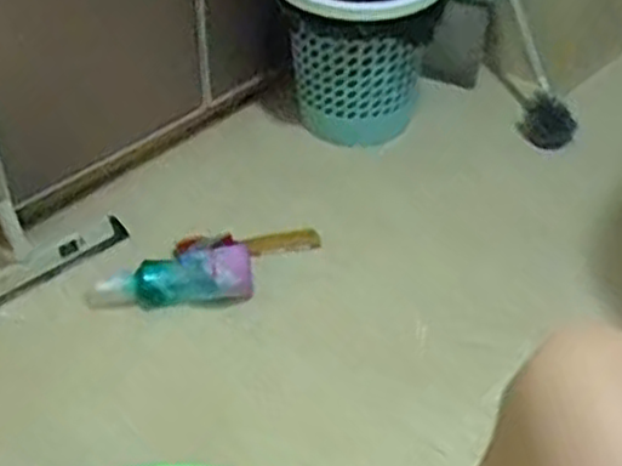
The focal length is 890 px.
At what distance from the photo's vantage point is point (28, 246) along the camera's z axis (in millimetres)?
1203

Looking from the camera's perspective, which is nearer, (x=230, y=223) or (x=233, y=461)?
(x=233, y=461)

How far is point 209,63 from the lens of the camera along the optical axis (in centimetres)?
139.0

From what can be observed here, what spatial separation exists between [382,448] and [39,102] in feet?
2.475

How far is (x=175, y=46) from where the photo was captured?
1.370 metres

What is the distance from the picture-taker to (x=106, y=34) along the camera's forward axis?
1.356 meters

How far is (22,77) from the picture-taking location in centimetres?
135.7

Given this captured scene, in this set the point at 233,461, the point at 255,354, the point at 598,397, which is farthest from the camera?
the point at 255,354

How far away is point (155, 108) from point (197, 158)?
0.104 m

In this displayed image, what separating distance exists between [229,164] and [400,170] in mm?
272

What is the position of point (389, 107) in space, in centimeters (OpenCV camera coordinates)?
(12.4, -19.6, 140.4)

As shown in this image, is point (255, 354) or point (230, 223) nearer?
point (255, 354)

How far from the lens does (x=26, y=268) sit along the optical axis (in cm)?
121.4

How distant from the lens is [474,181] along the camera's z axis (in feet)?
4.589

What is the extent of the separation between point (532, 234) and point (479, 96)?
30.1 cm

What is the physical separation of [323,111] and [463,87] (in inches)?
12.46

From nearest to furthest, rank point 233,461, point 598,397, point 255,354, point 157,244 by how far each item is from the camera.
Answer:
point 598,397 → point 233,461 → point 255,354 → point 157,244

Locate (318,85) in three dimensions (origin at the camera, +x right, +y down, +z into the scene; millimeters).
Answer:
(11, -228, 1393)

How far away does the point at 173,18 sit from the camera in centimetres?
134.7

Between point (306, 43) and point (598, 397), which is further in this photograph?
point (306, 43)

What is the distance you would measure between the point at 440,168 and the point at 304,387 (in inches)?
19.09

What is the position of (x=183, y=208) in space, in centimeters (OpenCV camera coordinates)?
(-19.3, -3.7, 135.2)

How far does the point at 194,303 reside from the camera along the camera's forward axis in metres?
1.186
